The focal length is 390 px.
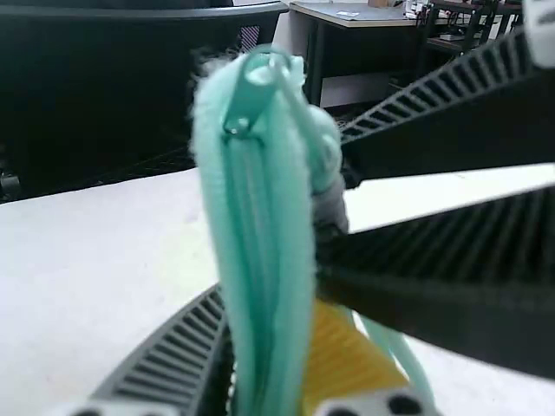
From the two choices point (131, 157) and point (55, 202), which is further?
point (131, 157)

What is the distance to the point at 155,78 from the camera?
59.5 centimetres

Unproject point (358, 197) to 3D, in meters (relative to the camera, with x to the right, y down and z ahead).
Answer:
(0.094, -0.012, 0.452)

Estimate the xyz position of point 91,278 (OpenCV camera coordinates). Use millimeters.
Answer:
(-157, 60, 331)

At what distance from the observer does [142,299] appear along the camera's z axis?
1.021 ft

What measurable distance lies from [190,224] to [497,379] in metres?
0.289

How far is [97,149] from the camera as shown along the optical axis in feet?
2.102

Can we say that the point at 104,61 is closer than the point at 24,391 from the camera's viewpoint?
No

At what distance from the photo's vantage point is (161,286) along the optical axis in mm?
323

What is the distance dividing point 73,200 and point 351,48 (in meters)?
1.894

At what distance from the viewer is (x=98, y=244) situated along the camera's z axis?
0.369m

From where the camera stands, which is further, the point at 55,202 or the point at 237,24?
the point at 237,24

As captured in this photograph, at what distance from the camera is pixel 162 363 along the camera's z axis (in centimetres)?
9.0

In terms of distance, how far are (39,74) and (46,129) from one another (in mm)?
94

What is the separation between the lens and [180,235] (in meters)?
0.381

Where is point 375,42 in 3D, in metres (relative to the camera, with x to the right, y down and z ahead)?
(0.508, -0.858, 2.048)

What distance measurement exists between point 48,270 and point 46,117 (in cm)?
32.8

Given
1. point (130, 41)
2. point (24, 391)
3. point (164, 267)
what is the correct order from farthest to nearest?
point (130, 41) > point (164, 267) > point (24, 391)

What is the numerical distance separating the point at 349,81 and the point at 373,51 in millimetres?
199

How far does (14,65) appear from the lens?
50.2 cm

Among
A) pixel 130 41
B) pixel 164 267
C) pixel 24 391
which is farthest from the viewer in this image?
pixel 130 41

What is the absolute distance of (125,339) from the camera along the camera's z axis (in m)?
0.280

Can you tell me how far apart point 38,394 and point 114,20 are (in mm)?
447
